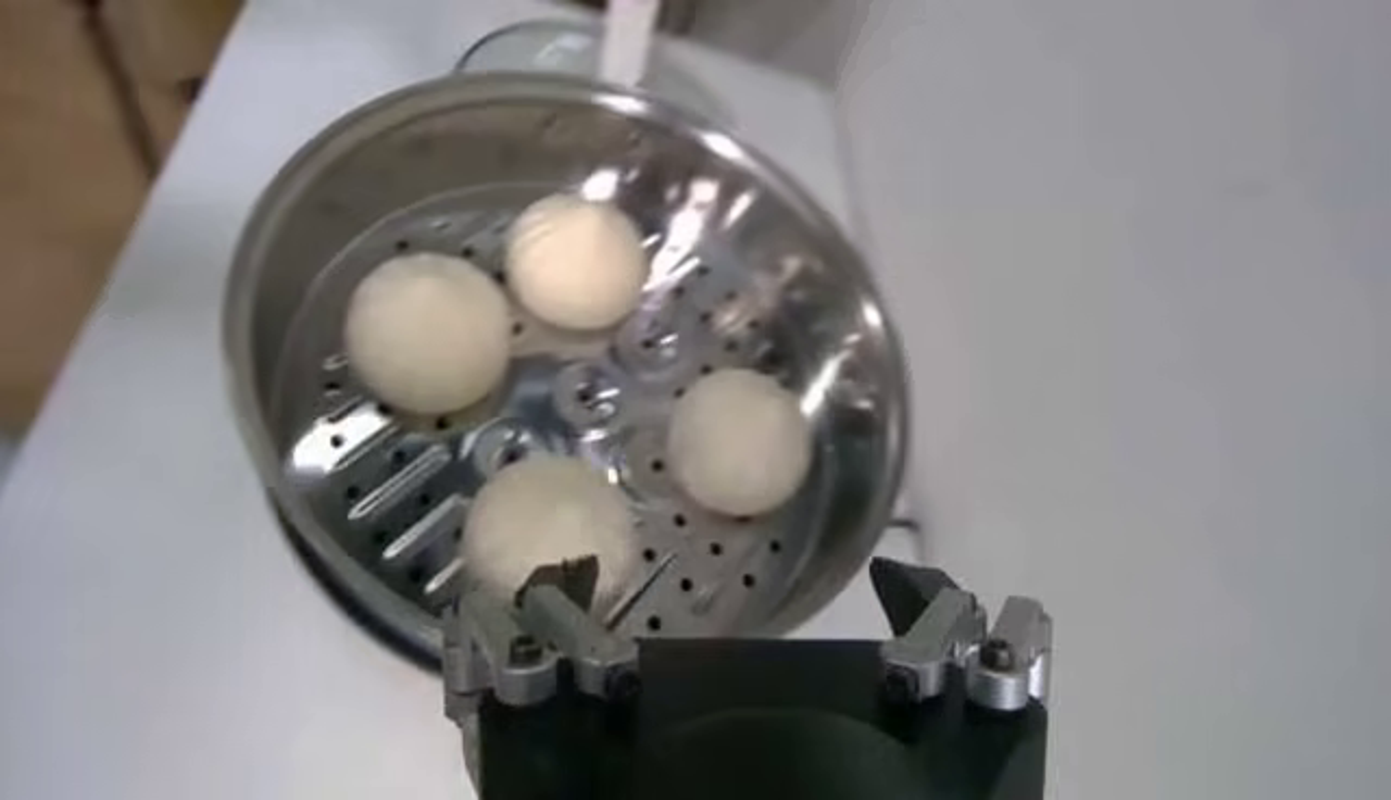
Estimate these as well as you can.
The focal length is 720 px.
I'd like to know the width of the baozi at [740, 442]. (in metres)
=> 0.073 metres
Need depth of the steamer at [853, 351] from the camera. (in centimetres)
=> 37.8 centimetres
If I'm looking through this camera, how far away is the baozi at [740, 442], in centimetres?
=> 35.3 centimetres
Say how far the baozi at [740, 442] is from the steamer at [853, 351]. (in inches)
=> 3.2 inches
